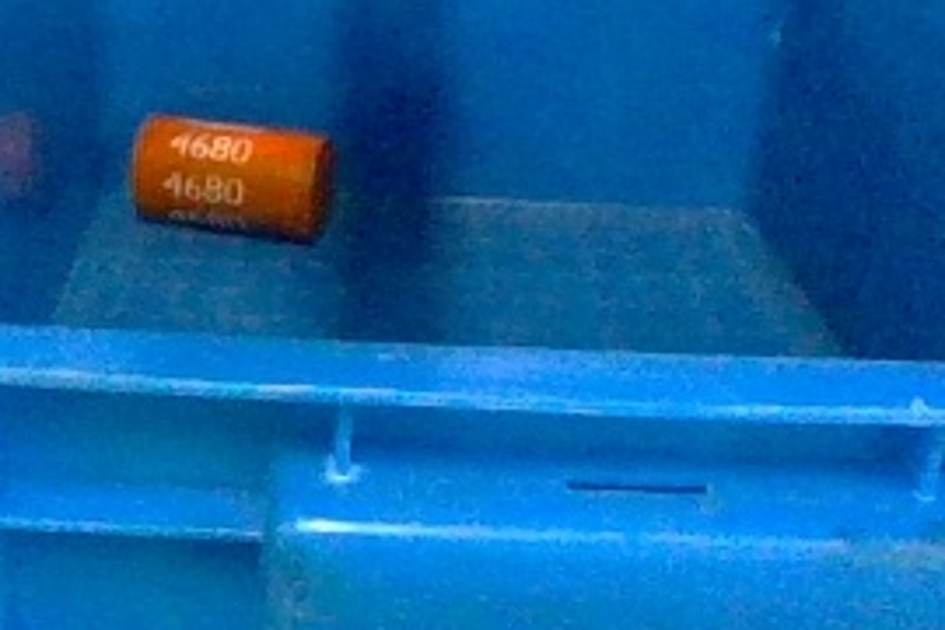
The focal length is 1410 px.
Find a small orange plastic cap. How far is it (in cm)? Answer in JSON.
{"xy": [232, 180], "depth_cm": 58.4}
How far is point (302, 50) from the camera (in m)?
0.614
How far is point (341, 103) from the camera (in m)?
0.622
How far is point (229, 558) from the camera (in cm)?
21.0
